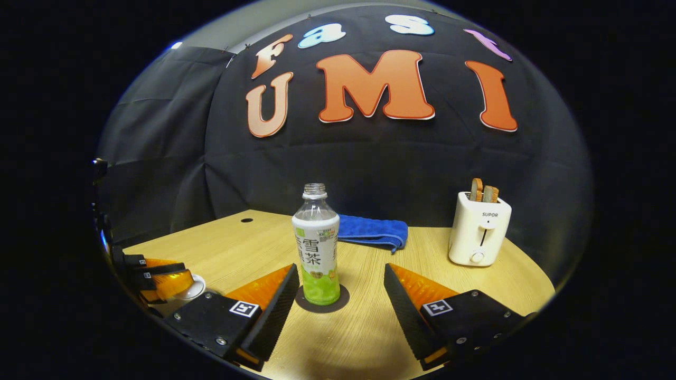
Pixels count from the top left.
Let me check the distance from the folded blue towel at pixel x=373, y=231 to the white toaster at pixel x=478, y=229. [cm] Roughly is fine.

28 cm

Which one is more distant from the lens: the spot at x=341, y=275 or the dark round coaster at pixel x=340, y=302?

The spot at x=341, y=275

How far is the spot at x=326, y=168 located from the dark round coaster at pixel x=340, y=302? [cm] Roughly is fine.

45 cm

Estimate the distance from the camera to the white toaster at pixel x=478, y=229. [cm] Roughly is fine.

25 cm

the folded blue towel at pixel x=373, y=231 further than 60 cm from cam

No

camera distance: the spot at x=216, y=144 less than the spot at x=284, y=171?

No

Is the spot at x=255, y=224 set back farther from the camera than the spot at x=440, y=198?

Yes

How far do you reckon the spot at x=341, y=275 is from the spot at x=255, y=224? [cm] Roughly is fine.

45 cm

